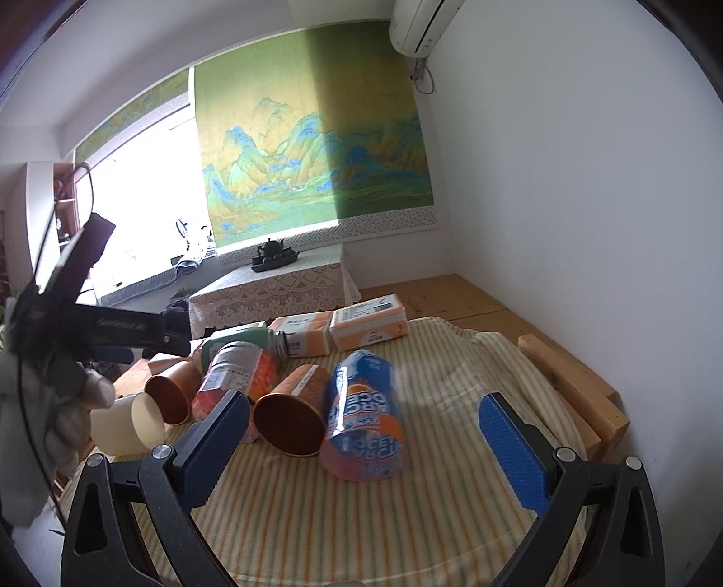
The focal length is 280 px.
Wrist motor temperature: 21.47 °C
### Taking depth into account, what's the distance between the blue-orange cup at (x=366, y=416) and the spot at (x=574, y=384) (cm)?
27.6

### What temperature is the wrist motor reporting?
The wrist motor is reporting 21.47 °C.

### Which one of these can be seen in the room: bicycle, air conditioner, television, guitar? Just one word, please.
Conditioner

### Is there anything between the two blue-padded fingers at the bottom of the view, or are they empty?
The fingers are empty and aren't holding anything.

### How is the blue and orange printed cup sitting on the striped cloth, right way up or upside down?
Upside down

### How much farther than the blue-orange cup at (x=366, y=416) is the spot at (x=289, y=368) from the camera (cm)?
21.1

